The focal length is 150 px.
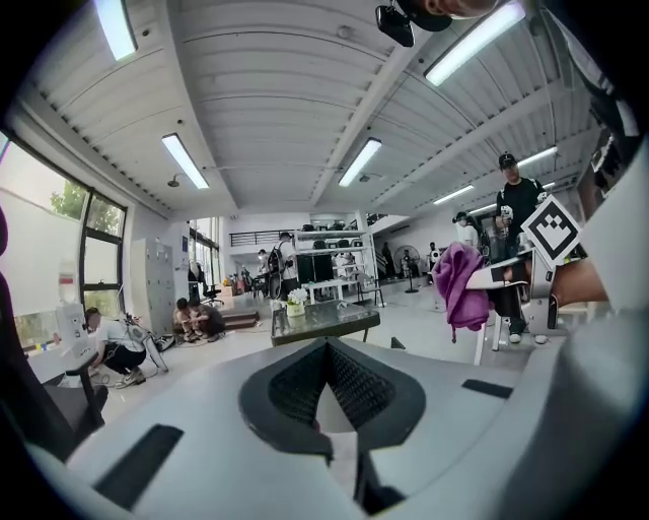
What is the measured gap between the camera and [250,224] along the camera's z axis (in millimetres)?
5231

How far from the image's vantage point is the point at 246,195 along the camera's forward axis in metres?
3.25

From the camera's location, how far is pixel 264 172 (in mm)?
2576

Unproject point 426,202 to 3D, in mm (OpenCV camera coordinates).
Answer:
(3543, -2057, 4622)

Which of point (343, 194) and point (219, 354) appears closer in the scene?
point (219, 354)

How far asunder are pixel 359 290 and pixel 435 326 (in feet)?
5.82

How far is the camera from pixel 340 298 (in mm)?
2695

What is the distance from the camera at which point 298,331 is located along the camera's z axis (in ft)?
2.44

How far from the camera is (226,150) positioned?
1821 millimetres

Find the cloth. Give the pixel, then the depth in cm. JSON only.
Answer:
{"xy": [459, 284], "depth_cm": 19.3}

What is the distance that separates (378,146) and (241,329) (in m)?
3.83

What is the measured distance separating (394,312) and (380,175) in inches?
112.75

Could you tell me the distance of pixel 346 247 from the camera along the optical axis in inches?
151.32

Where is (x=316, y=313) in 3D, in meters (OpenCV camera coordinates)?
(-0.059, 0.377, 1.080)

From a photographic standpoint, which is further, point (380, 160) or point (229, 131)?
point (380, 160)

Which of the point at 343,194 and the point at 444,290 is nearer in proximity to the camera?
the point at 444,290

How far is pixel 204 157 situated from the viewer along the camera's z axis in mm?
1791

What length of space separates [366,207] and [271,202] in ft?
9.17
